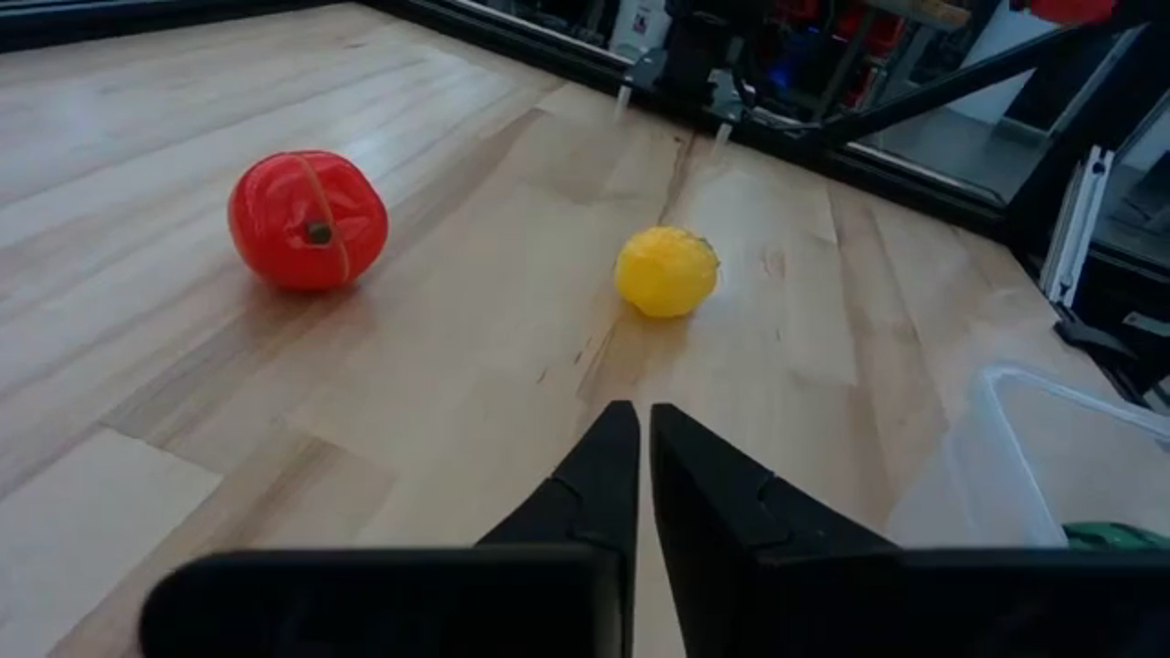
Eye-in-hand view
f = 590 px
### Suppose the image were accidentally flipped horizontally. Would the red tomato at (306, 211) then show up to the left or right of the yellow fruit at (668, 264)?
right

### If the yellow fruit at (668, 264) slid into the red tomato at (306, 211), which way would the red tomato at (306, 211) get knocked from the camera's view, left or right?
left

